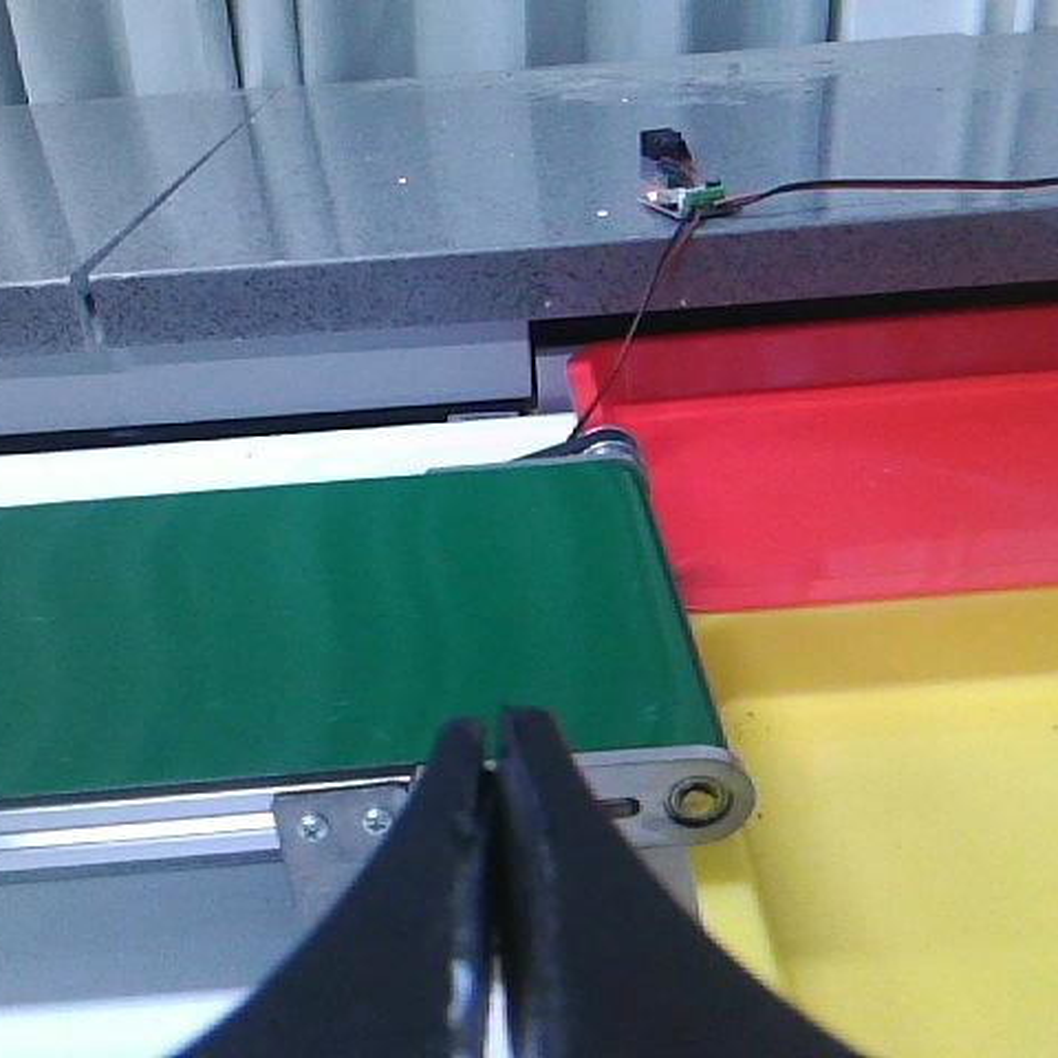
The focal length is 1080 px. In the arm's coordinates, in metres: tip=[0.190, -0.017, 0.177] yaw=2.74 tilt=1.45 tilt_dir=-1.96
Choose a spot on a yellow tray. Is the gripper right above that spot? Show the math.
Yellow tray: pixel (964, 869)
Going straight down, the gripper lands: below the picture
Gap right in the picture ≈ 0.116 m
Gap up in the picture ≈ 0.136 m
Picture right, in the arm's axes = (cos(yaw), sin(yaw)) = (cos(2.74), sin(2.74)) = (-0.920, 0.391)
Picture up, in the arm's axes = (-sin(yaw), cos(yaw)) = (-0.391, -0.920)
Move = gap right × picture right + gap up × picture up = 0.116 × (-0.920, 0.391) + 0.136 × (-0.391, -0.920) = (-0.160, -0.080) m
New position = tip + move = (0.190, -0.017) + (-0.160, -0.080) = (0.030, -0.097) m
Length of the move = √((-0.160)² + (-0.080)²) = 0.179 m
Lined up (within 0.02 m)? 0.179 ≥ 0.02, so no
